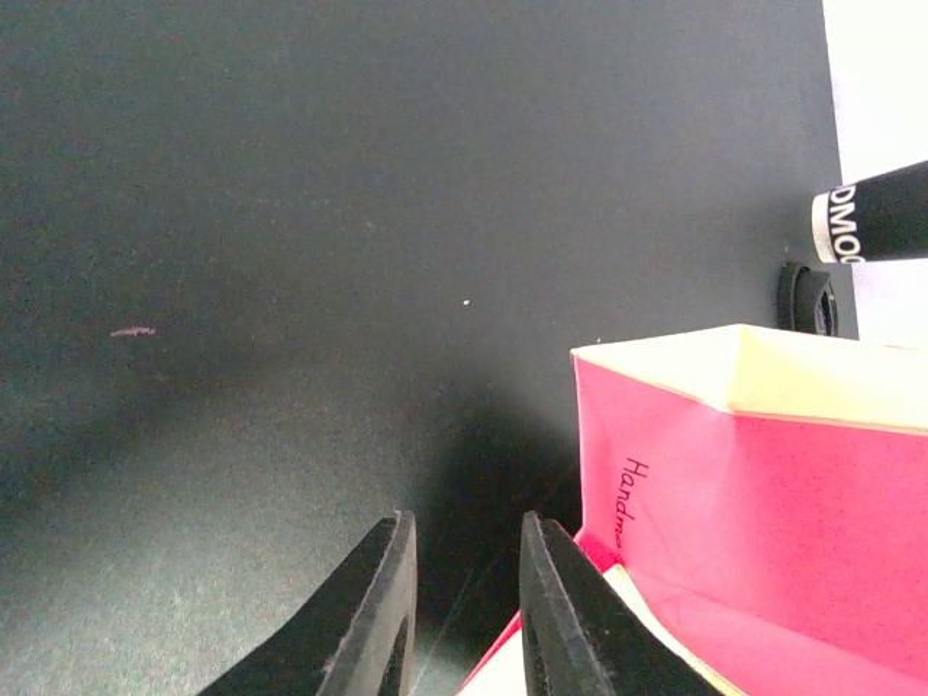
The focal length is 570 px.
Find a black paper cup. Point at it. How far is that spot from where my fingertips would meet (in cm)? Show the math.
Where the fingertips would meet: pixel (469, 548), depth ≈ 9.6 cm
Black paper cup: pixel (872, 218), depth ≈ 45.6 cm
Ahead = object depth - fingertip depth = 45.6 - 9.6 = 36.0 cm
Right of the fingertips ≈ 32.9 cm
Down from the fingertips ≈ -14.2 cm
Straight-line distance = √(ahead² + right² + down²) = √(36.0² + 32.9² + (-14.2)²) = 50.8 cm
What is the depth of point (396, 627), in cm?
7.9
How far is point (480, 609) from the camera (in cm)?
18.3
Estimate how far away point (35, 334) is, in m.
0.106
